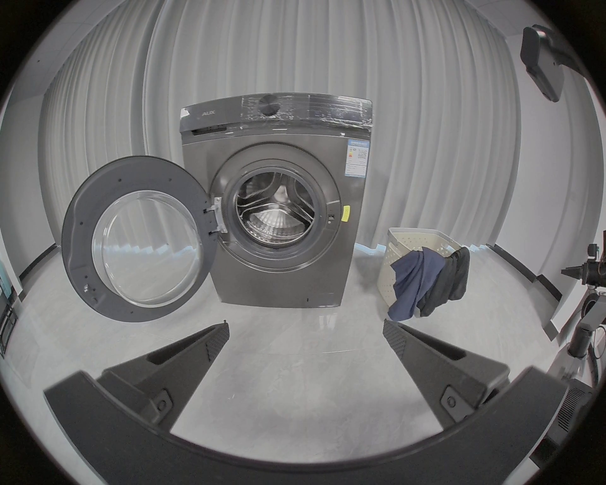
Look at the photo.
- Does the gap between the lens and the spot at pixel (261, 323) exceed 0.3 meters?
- Yes.
